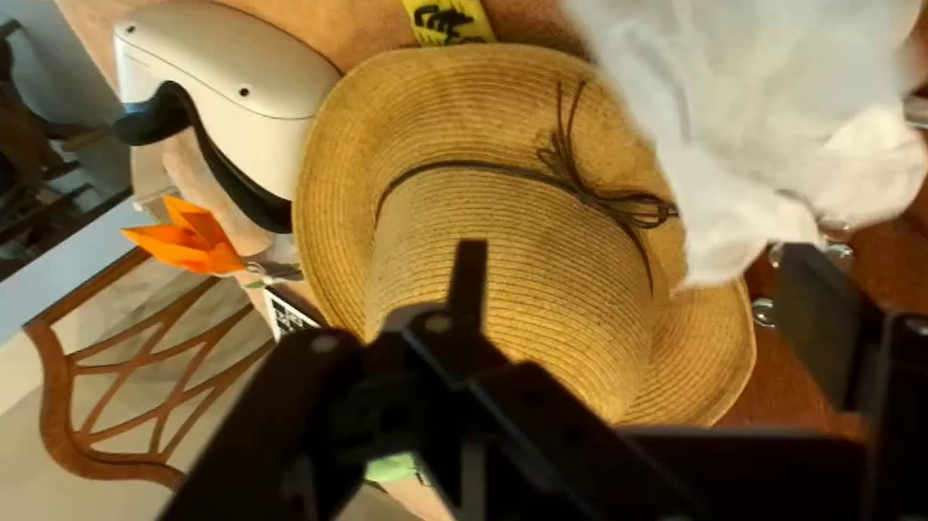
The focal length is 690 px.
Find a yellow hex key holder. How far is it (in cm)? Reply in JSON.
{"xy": [441, 8], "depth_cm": 39.3}
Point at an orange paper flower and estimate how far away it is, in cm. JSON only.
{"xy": [185, 237], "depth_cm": 46.3}
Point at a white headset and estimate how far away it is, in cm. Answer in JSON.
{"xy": [226, 69], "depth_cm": 42.5}
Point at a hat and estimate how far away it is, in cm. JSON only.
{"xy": [506, 257], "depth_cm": 34.7}
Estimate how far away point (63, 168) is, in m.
2.470
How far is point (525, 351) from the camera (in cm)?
34.5
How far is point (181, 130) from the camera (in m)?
0.475
